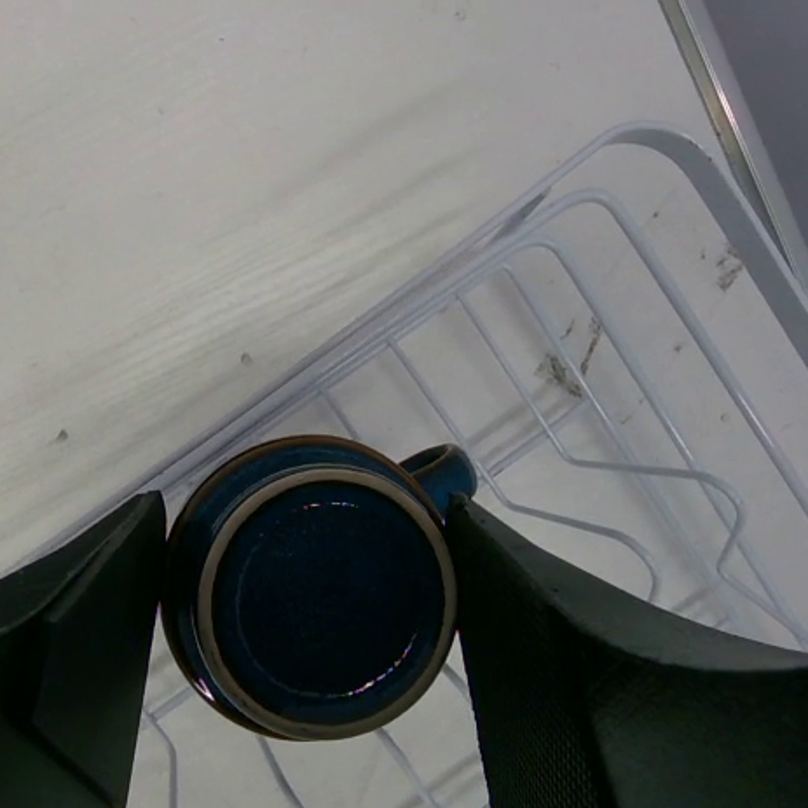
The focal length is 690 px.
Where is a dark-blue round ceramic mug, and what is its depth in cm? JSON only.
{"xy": [313, 592], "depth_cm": 12.9}
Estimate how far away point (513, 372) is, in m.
0.275
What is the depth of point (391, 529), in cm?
13.1
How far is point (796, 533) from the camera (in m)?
0.292
